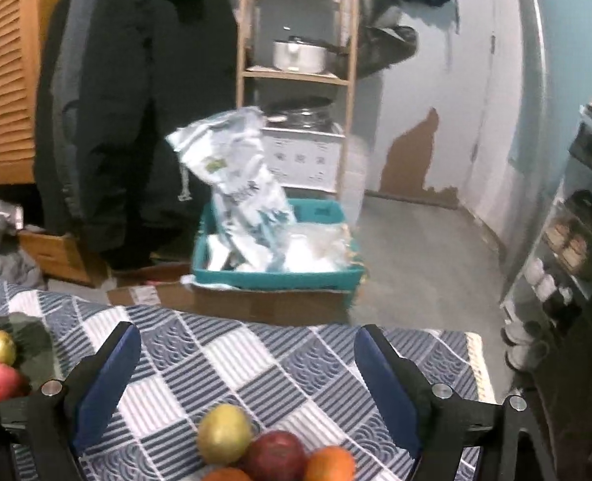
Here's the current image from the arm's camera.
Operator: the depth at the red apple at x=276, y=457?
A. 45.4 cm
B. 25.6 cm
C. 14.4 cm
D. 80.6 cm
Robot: B
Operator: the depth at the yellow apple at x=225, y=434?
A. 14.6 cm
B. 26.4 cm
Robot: B
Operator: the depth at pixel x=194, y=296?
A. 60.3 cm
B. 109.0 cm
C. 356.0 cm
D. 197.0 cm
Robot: A
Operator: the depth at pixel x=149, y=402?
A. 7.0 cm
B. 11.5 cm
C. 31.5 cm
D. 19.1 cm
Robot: C
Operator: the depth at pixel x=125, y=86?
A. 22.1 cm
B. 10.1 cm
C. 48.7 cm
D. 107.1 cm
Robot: C
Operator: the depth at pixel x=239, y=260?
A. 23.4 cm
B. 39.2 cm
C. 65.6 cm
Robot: C
